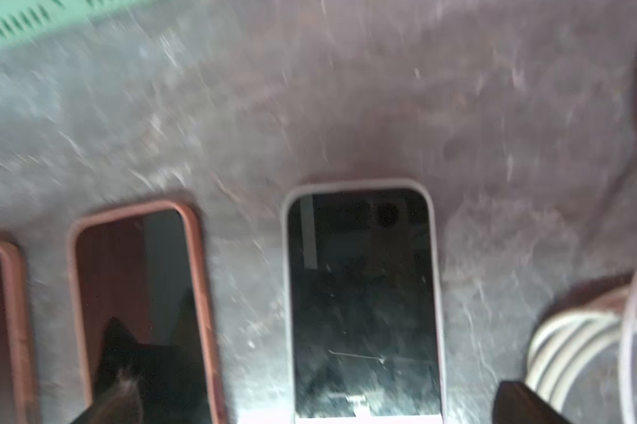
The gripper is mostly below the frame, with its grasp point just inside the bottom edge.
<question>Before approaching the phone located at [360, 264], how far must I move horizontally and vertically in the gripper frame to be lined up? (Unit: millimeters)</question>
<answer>right 24 millimetres, then down 27 millimetres</answer>
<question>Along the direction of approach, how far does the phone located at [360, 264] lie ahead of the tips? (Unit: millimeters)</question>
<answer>92 millimetres</answer>
